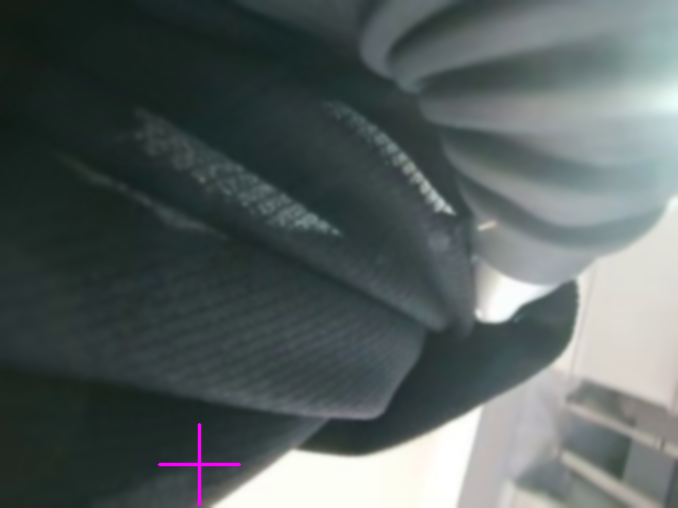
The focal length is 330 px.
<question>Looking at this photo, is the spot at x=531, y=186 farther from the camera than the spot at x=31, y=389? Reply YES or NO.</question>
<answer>YES</answer>
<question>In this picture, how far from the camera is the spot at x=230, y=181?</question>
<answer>5.5 centimeters</answer>
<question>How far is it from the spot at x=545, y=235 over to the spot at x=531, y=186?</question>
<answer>1.1 centimeters</answer>
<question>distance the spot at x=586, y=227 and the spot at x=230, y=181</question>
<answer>6.4 centimeters</answer>
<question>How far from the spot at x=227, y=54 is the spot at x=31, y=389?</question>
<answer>6.3 centimeters</answer>
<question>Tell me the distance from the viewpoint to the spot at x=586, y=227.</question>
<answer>6.3 centimeters</answer>
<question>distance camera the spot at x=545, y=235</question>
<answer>7.1 centimeters</answer>
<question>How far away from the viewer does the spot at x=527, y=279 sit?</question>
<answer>8.0 centimeters</answer>
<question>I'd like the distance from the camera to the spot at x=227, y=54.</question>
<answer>6.4 centimeters</answer>
